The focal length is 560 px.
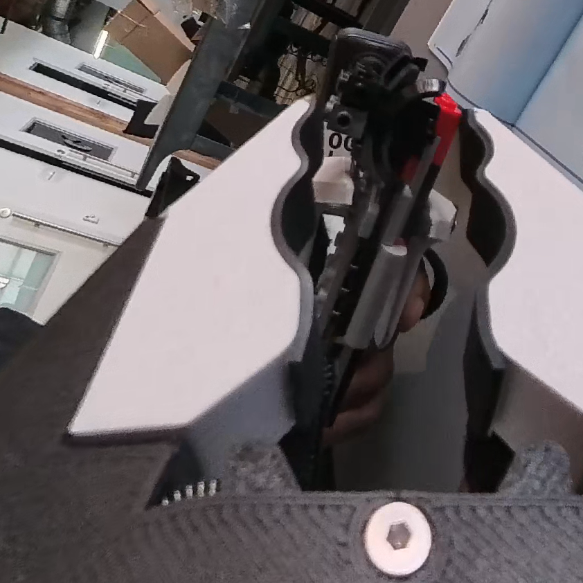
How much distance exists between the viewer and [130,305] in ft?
0.281

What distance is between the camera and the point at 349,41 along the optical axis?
0.876ft

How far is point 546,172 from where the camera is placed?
0.316 ft

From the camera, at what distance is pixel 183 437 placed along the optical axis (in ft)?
0.235

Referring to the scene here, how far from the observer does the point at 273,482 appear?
0.066 m

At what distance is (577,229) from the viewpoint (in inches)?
3.35

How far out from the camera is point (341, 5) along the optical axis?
3996mm
